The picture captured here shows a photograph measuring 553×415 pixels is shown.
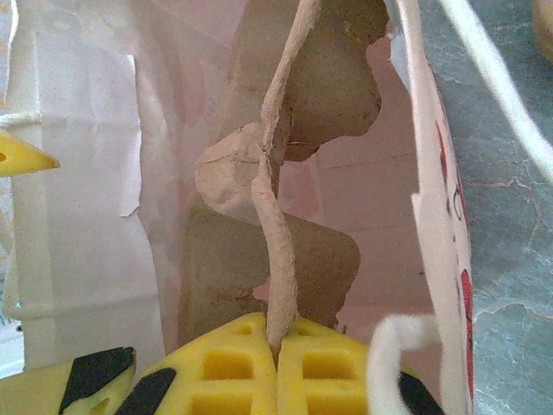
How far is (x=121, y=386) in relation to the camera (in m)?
0.106

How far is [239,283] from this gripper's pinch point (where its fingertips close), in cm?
6.3

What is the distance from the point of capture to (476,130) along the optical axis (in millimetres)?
272

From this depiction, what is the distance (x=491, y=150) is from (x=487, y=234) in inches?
2.64

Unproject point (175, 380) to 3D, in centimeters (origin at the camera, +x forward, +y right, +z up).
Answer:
(6.0, -1.9, -3.1)

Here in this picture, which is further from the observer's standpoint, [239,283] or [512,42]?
[512,42]

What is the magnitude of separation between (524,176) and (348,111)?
213 millimetres

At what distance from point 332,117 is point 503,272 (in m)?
0.230

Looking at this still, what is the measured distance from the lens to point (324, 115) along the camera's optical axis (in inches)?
4.62

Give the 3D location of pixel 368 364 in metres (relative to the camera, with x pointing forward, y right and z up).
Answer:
(0.065, 0.017, -0.031)

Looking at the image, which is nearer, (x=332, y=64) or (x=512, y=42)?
(x=332, y=64)

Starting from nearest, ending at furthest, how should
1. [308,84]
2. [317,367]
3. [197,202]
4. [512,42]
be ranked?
[317,367] < [308,84] < [197,202] < [512,42]

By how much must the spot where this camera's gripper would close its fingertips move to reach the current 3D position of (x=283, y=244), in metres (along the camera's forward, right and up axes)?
(-0.014, 0.001, 0.026)

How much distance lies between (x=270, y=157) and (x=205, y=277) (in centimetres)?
7.9

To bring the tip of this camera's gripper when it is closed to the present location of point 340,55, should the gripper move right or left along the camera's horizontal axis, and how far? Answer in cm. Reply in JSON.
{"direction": "right", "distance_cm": 1.9}

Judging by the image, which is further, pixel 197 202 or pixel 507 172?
pixel 507 172

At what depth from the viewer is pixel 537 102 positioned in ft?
0.822

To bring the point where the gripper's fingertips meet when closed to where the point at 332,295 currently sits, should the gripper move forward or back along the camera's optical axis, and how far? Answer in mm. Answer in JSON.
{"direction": "forward", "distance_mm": 25}

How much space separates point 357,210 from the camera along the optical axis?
1.073ft

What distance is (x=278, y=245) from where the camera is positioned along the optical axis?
0.079 meters

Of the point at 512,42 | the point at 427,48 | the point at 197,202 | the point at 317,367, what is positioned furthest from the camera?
the point at 427,48

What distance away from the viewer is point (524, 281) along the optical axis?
25.6cm

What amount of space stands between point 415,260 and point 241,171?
0.809 feet

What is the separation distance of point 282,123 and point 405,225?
0.242 meters

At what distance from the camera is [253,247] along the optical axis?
0.154 m

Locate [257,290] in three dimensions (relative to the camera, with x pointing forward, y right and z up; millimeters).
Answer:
(154, -10, -39)

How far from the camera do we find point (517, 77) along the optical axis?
0.843 feet
